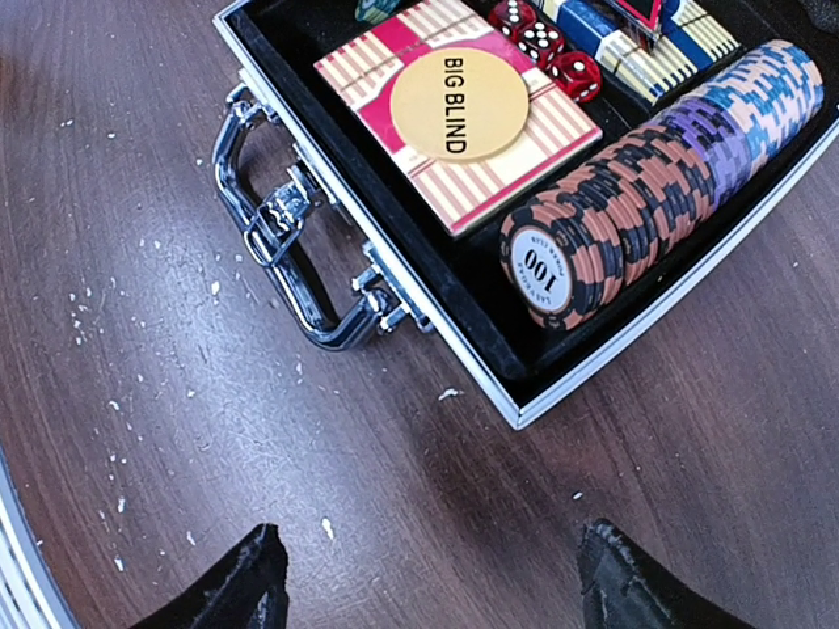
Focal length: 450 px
[request] To line the hand up with the case handle, how far left or right, and how far up or down (mm)?
[reply] Left: 56 millimeters, up: 56 millimeters.
[request] In this picture, how far from the camera is the yellow disc (mm)?
[reply] 138 millimeters.
[request] Looking at the wrist camera feed, what's the up/down separation between the red dice @ column 572, row 71 and the gripper's pointing line (mm)?
[reply] Up: 113 millimeters.
[request] how much to nudge the hand left or right for the yellow disc
I need it in mm.
[reply] Right: 9 millimeters.
[request] Before grasping the red dice @ column 572, row 71, does the gripper need to go left?
[reply] No.
